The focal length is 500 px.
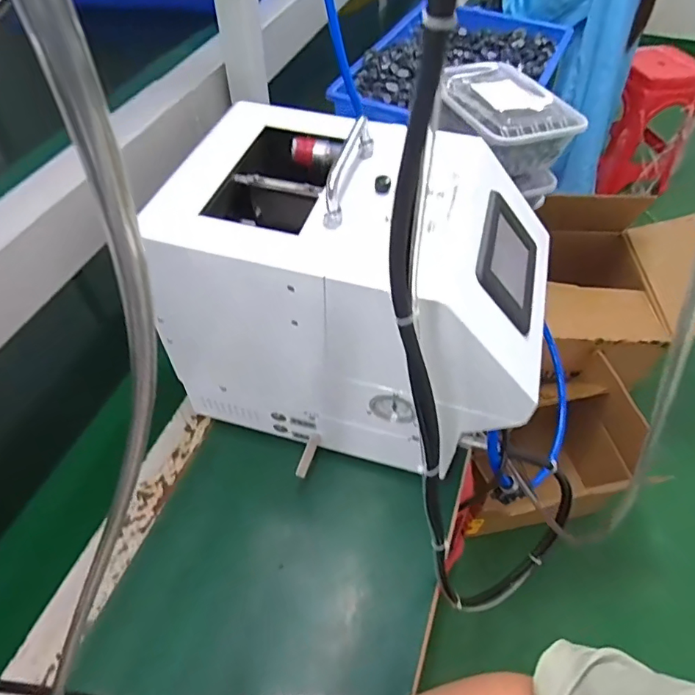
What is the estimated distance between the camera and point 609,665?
35.2 cm

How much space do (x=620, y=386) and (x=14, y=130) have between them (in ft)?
3.971

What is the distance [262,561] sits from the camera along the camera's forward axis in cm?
50.3

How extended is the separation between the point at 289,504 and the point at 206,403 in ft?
0.477

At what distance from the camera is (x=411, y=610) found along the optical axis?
0.467m

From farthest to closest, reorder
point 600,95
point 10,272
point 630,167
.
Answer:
point 630,167
point 600,95
point 10,272

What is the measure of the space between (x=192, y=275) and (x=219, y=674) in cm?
34.5

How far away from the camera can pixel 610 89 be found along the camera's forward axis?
1.367 meters

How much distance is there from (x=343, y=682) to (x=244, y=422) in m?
0.271

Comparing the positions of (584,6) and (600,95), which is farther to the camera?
(600,95)

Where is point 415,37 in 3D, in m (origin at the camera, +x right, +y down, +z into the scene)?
(0.157, -0.716, 1.165)

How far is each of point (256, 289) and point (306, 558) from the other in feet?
0.951

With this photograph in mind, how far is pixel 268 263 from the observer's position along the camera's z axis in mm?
359

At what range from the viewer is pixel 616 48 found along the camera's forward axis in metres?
1.262

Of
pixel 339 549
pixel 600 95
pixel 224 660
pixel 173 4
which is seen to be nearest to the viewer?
pixel 224 660

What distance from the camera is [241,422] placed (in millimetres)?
562

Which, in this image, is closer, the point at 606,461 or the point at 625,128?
the point at 606,461

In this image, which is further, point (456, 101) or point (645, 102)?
point (645, 102)

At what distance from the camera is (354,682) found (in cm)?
42.7

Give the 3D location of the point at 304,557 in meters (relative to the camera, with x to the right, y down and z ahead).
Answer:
(-0.044, 0.215, 0.505)

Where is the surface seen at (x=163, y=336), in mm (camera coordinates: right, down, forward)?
(-174, -11, 469)

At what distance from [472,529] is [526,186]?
79.5cm

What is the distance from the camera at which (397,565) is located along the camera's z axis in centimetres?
49.4
